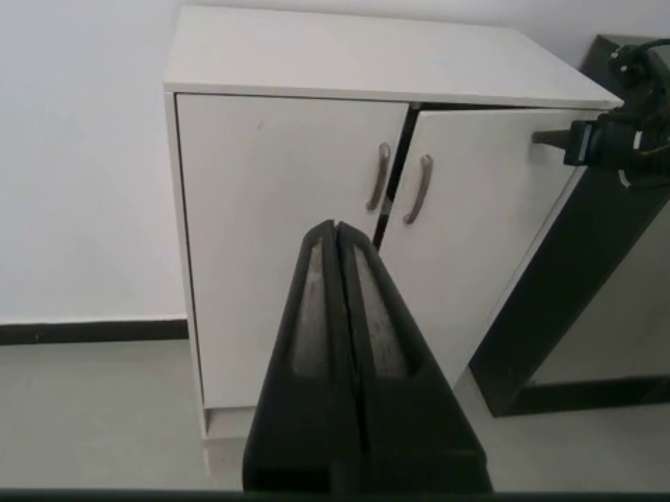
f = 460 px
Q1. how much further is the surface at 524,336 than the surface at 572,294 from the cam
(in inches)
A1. approximately 5.1 inches

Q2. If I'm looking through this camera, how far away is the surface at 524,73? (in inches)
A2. approximately 22.9 inches

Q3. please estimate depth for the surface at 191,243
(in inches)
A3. approximately 21.5 inches

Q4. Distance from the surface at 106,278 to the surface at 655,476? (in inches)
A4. approximately 51.9 inches

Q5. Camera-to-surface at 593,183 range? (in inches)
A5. approximately 31.3 inches

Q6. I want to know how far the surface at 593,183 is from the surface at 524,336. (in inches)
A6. approximately 13.4 inches

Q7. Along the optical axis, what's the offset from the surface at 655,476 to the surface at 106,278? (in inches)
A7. approximately -7.0 inches

